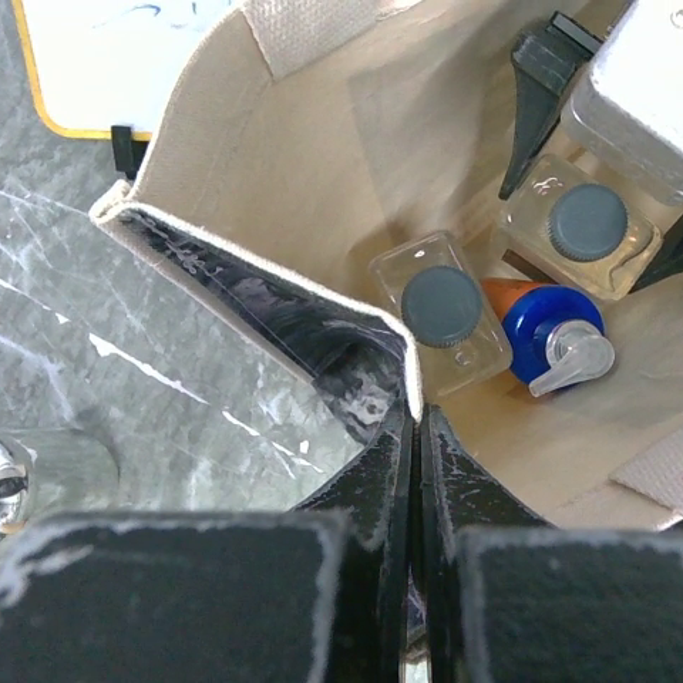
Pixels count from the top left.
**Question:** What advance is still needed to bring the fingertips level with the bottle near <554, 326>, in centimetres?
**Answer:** 10.1 cm.

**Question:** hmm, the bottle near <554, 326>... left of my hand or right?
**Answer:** Right.

